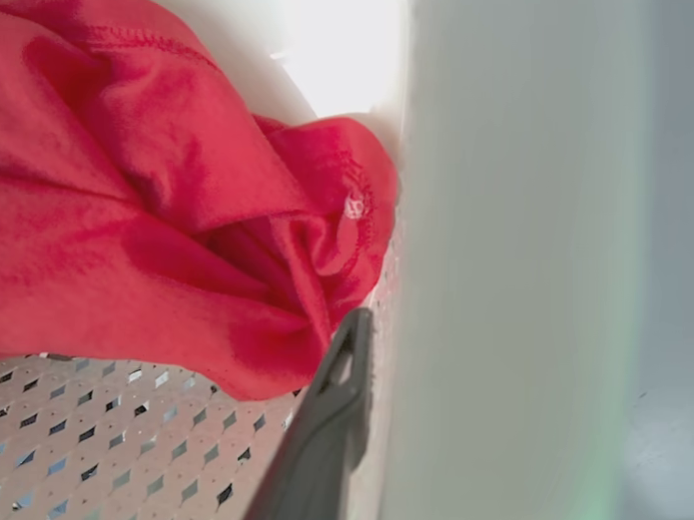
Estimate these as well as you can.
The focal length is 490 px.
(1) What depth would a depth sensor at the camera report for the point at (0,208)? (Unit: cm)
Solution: about 17.1 centimeters
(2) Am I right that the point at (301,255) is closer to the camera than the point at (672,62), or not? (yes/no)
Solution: yes
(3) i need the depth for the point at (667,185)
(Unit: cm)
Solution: about 40.1 centimeters
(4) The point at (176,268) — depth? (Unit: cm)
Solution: about 19.0 centimeters
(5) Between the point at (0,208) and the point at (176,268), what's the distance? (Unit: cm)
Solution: about 5.7 centimeters
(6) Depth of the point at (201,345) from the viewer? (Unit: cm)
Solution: about 18.0 centimeters
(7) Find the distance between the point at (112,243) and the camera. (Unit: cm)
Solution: about 17.8 centimeters
